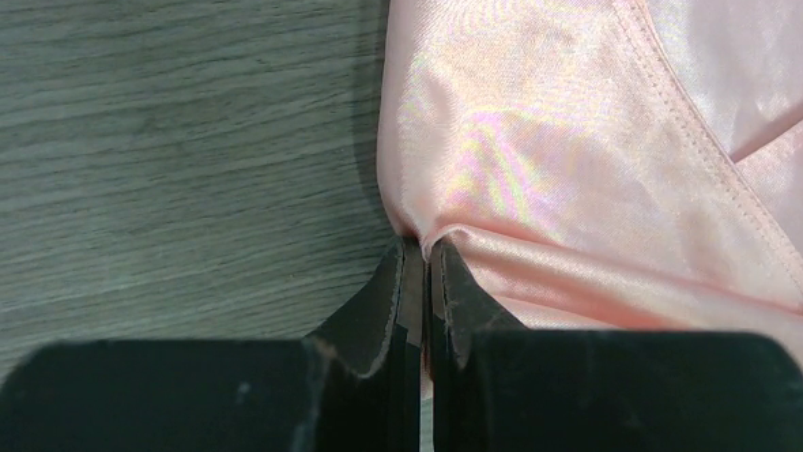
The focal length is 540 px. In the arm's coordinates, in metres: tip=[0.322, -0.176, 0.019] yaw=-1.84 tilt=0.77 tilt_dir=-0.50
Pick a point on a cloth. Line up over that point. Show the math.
Cloth: pixel (636, 144)
Where the gripper would land: (421, 251)
Gap right in the image ≈ 0.066 m
Gap up in the image ≈ 0.029 m
Image right, in the arm's axes = (cos(yaw), sin(yaw)) = (cos(-1.84), sin(-1.84)) = (-0.266, -0.964)
Image up, in the arm's axes = (-sin(yaw), cos(yaw)) = (0.964, -0.266)
Move = gap right × image right + gap up × image up = 0.066 × (-0.266, -0.964) + 0.029 × (0.964, -0.266) = (0.010, -0.071) m
Target = tip + move = (0.322, -0.176) + (0.010, -0.071) = (0.332, -0.247) m
Length of the move = √(0.010² + (-0.071)²) = 0.072 m
Lined up to begin with (within 0.02 m)? 0.072 ≥ 0.02, so no
